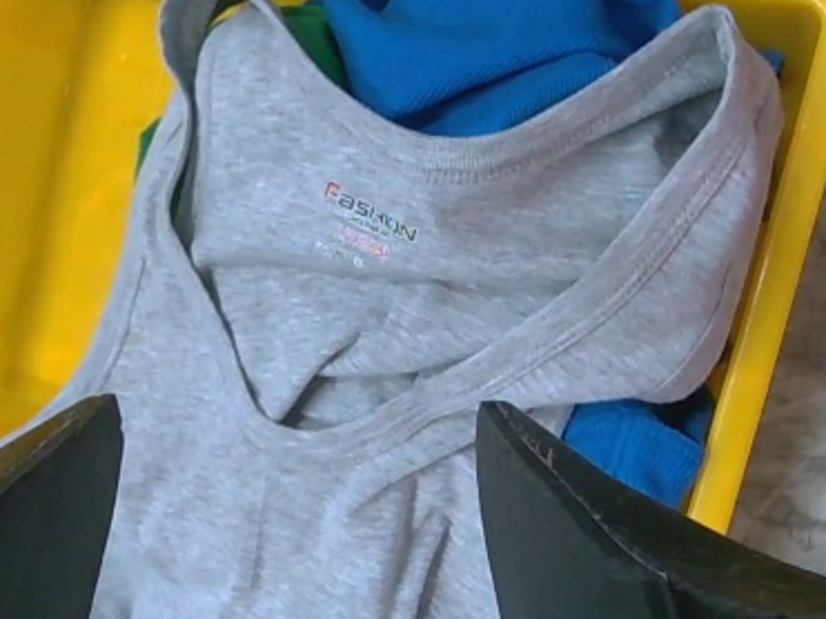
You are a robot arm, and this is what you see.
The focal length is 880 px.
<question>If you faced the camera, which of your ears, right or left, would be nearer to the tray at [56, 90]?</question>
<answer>right</answer>
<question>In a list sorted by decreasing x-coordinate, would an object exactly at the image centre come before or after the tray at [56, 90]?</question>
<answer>before</answer>
